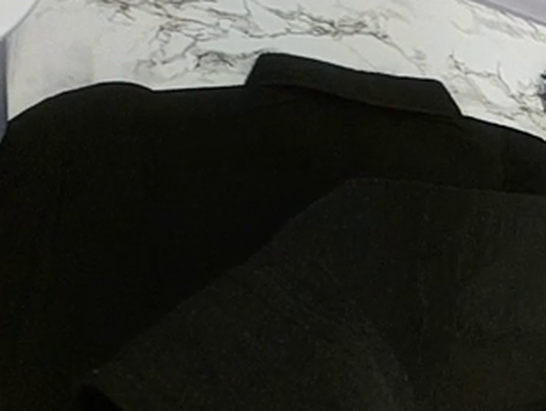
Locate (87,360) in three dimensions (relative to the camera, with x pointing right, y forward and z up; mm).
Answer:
(-98, 295, -80)

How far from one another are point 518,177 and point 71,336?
33.1cm

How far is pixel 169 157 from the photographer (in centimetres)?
34.9

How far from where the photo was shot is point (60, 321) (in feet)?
0.974

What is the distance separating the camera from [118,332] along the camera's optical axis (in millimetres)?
306

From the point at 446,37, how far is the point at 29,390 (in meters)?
0.412

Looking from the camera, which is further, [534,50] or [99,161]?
[534,50]

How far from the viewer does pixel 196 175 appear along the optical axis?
0.352 metres

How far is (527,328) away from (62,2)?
36.7cm

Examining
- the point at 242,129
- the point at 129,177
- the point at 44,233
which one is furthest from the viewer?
the point at 242,129

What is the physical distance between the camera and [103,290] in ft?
1.021

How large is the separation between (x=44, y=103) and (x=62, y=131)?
2.1 cm

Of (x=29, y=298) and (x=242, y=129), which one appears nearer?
(x=29, y=298)

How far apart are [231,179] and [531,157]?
239mm

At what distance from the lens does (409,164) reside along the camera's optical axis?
404 mm

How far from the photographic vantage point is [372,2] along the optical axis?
0.460 meters

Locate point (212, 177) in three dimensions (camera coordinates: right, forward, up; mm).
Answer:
(-36, 356, 17)

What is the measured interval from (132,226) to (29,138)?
7.7cm

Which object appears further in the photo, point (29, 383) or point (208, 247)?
point (208, 247)

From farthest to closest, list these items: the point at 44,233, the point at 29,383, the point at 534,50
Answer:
the point at 534,50, the point at 44,233, the point at 29,383

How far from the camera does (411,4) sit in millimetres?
476

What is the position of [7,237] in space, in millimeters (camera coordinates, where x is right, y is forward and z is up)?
(-143, 300, -18)

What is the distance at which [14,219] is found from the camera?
0.303 meters
